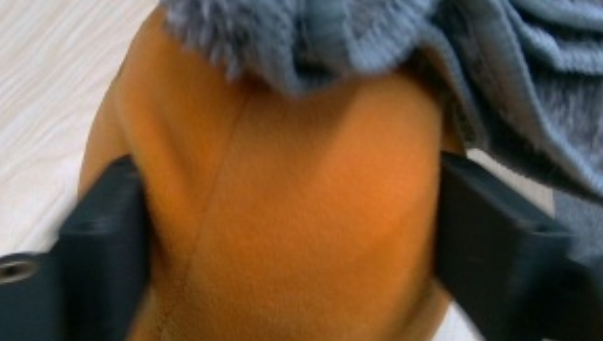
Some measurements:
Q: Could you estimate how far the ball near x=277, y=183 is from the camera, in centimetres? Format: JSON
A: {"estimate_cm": 7.7}
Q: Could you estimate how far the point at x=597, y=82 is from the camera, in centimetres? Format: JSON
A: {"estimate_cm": 11.5}
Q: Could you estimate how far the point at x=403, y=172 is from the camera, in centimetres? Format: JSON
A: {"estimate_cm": 8.4}
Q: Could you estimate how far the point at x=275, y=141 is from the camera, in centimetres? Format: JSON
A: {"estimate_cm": 7.7}
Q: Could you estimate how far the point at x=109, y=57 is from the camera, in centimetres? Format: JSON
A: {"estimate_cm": 26.5}
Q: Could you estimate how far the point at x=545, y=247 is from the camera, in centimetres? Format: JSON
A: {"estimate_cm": 7.2}
